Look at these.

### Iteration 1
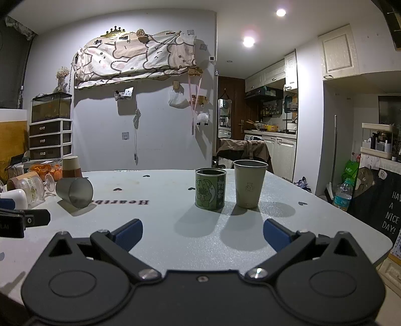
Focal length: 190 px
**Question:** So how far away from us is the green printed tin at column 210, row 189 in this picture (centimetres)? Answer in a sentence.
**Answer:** Relative to the camera, the green printed tin at column 210, row 189 sits at a depth of 40.9 centimeters.

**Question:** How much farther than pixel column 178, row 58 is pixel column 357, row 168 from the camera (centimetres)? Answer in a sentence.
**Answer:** Relative to the camera, pixel column 357, row 168 is deeper than pixel column 178, row 58 by 21.0 centimeters.

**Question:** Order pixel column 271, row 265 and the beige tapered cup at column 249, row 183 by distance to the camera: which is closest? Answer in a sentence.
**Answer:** Between the beige tapered cup at column 249, row 183 and pixel column 271, row 265, the nearer to the camera turns out to be pixel column 271, row 265.

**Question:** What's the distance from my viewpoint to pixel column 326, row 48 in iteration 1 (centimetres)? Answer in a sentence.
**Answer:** Pixel column 326, row 48 in iteration 1 is at a depth of 115.7 centimeters.

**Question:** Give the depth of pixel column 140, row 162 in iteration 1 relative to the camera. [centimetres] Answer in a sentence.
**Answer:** The distance between the lens and pixel column 140, row 162 in iteration 1 is 133.8 centimeters.


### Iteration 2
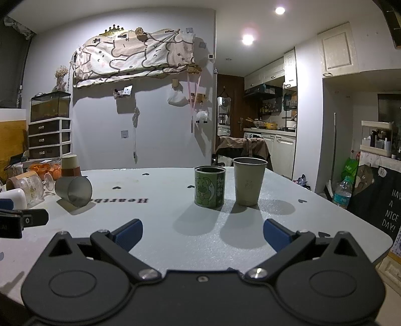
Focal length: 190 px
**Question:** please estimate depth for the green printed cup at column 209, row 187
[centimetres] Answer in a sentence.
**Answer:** Seen from the camera, the green printed cup at column 209, row 187 lies at a depth of 40.8 centimeters.

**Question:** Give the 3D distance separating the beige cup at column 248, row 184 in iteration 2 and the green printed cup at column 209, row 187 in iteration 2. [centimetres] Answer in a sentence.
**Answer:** The distance from the beige cup at column 248, row 184 in iteration 2 to the green printed cup at column 209, row 187 in iteration 2 is 8.8 centimeters.

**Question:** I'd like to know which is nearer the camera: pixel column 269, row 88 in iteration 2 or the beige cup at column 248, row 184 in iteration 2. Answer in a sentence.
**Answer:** Of the beige cup at column 248, row 184 in iteration 2 and pixel column 269, row 88 in iteration 2, the one nearer the lens is the beige cup at column 248, row 184 in iteration 2.

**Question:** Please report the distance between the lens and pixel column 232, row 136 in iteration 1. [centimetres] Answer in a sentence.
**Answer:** The camera is separated from pixel column 232, row 136 in iteration 1 by 352.5 centimeters.

